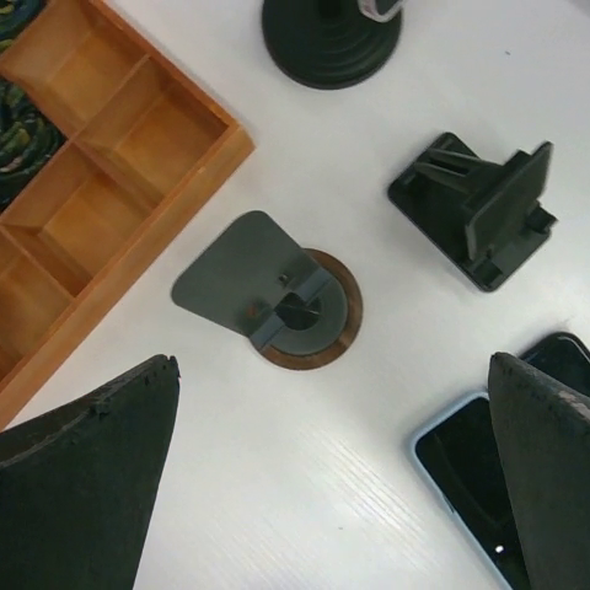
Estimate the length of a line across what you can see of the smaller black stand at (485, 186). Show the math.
True size ≈ 11.0 cm
Edges: (437, 138), (541, 243)
Apparent size = √((541 − 437)² + (243 − 138)²) = 148 px
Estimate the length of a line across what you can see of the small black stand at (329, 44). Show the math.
True size ≈ 10.2 cm
Edges: (266, 44), (396, 44)
Apparent size = 396 − 266 = 130 px
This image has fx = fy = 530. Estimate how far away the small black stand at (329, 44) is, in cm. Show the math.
Distance = focal length × true size / apparent size = 530 × 10.2 / 130 = 41.6 cm
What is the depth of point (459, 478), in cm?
38.9
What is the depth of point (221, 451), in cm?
41.2
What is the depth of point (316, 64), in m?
0.411
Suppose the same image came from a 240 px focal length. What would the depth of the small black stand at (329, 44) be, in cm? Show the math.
Distance = focal length × true size / apparent size = 240 × 10.2 / 130 = 18.8 cm
